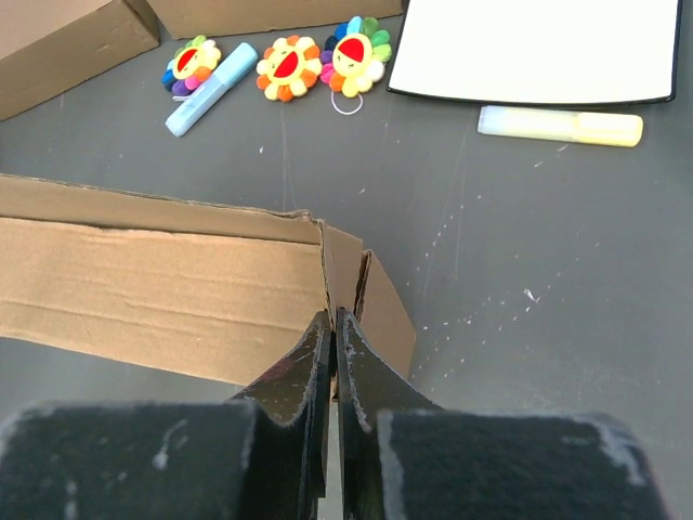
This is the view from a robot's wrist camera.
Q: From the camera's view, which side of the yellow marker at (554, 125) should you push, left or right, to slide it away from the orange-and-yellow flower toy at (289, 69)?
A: Left.
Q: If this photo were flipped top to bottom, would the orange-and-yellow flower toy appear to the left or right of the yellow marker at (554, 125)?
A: Left.
